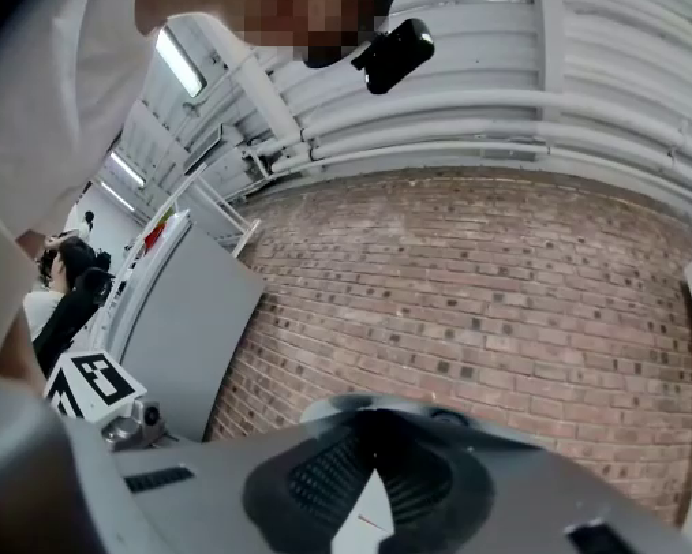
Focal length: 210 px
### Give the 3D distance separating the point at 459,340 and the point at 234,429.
Approximately 111.5 centimetres.

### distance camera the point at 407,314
Approximately 76.4 centimetres.

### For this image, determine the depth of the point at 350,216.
Approximately 128.0 centimetres.

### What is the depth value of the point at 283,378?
Approximately 85.6 centimetres.

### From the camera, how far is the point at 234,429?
Approximately 82.2 centimetres.

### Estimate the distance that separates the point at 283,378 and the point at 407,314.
Approximately 61.6 centimetres.

